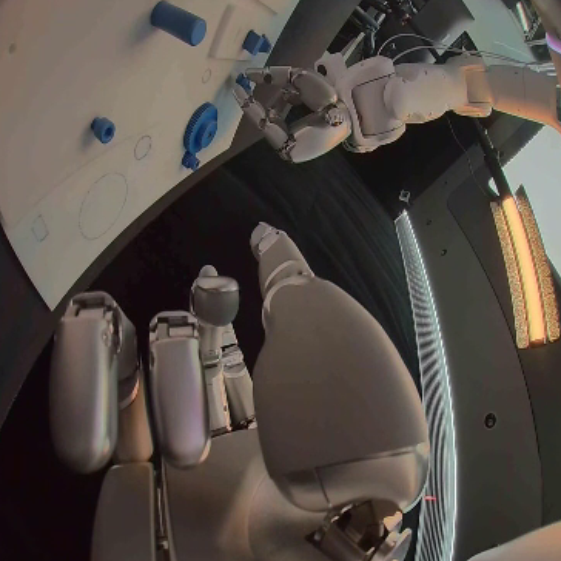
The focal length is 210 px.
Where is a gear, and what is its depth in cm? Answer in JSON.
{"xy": [199, 125], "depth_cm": 21.7}
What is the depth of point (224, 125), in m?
0.293
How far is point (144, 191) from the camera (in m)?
0.216
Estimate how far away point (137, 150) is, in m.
0.162
